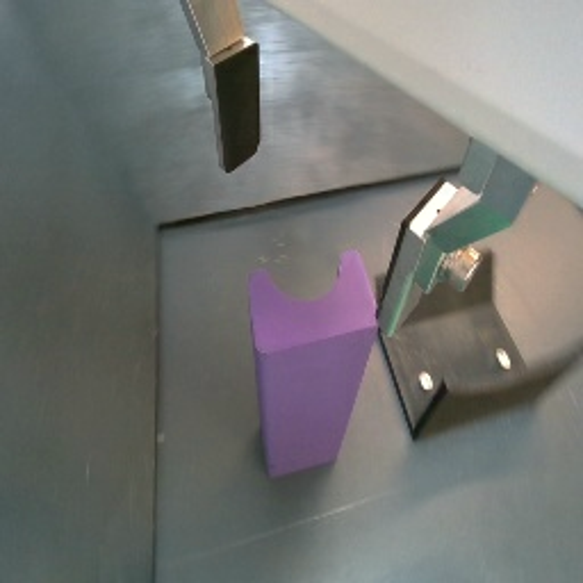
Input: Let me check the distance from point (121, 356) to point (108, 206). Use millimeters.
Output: approx 121 mm
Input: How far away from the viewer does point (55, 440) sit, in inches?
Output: I'd say 9.0 in.
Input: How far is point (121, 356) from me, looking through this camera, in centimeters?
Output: The depth is 29.0 cm.
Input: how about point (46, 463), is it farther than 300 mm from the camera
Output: No
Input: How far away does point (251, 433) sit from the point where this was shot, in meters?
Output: 0.295 m or so.
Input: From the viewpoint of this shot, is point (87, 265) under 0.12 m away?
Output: No
